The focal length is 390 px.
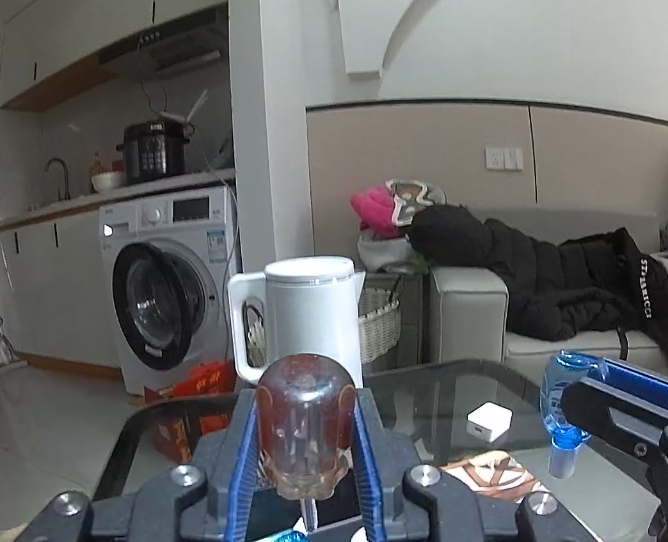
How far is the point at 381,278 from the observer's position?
140.8 centimetres

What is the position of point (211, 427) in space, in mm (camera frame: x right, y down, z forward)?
(-186, 238, 546)

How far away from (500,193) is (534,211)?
18.2 cm

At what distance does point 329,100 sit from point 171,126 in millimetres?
725

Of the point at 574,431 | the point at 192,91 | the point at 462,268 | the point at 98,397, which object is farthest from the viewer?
the point at 192,91

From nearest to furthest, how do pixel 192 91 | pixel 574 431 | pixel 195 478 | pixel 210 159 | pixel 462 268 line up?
pixel 195 478, pixel 574 431, pixel 462 268, pixel 210 159, pixel 192 91

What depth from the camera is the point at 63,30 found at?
1.50m

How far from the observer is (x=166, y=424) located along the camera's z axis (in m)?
0.55

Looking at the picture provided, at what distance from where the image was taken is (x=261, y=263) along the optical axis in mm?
1327

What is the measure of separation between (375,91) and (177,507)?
6.097 ft

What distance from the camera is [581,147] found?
1501 millimetres

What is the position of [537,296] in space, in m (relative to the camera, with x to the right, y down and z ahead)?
(0.604, 0.067, 1.052)

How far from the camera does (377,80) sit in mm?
1673

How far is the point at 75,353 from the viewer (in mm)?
1681

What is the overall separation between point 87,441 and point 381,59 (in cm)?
200.0

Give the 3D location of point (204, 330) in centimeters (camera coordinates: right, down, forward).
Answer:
(-46.8, 21.4, 136.0)

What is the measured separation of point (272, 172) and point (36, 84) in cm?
170.0

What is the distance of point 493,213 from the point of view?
1.64 meters

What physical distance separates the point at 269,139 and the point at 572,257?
111.6cm

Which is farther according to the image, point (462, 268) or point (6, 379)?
point (6, 379)

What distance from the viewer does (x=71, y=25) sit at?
4.886 ft

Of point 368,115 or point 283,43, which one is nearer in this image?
point 283,43

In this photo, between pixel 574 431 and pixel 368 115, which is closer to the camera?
pixel 574 431
